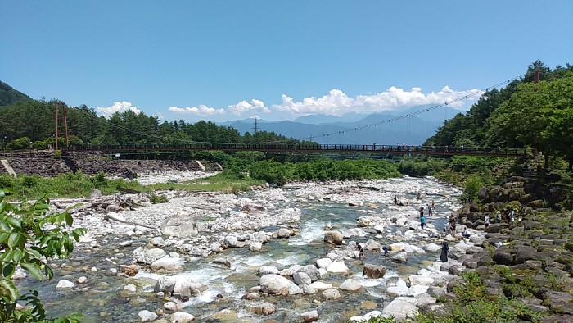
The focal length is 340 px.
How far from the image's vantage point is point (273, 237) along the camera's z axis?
19.2 meters

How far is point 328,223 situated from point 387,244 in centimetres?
573

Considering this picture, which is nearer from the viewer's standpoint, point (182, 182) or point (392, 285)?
point (392, 285)

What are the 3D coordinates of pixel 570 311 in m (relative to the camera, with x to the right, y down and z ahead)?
(6.63, 3.48, 7.97)

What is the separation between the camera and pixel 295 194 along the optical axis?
37.5m

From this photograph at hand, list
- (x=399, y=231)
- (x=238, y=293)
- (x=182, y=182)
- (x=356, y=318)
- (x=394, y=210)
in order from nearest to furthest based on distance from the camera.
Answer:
(x=356, y=318)
(x=238, y=293)
(x=399, y=231)
(x=394, y=210)
(x=182, y=182)

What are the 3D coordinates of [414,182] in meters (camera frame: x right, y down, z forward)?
(20.14, 3.28, 53.81)

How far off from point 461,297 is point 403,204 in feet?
73.2

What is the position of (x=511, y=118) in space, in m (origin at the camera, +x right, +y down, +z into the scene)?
(20.26, -3.88, 30.86)

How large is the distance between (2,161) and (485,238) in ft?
163

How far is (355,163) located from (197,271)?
167ft

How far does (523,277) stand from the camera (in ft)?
35.0

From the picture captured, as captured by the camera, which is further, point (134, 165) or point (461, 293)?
point (134, 165)

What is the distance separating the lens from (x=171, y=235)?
18.8 metres

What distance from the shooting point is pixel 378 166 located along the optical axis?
65000mm

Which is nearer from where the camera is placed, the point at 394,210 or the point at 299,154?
the point at 394,210

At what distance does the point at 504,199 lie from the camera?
2448 centimetres

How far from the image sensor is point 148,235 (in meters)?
19.0

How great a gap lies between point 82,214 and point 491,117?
61069 millimetres

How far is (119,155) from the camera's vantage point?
57.8 metres

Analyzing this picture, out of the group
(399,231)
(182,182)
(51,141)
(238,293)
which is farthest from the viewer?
(51,141)

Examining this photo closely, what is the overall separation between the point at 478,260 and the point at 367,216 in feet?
39.8

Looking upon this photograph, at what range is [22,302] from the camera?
423 inches
